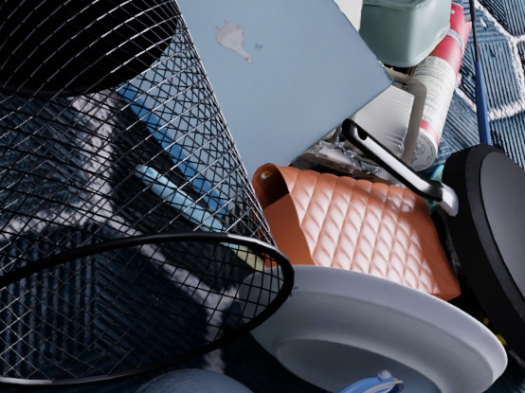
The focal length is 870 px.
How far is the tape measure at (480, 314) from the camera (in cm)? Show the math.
Edges: (459, 273), (508, 351)
True span ~ 8.2 cm
Span in the image = sqrt((508 - 459)**2 + (351 - 273)**2) = 92 px
Depth = focal length * true span / span in the image = 870 * 8.2 / 92 = 77.5 cm
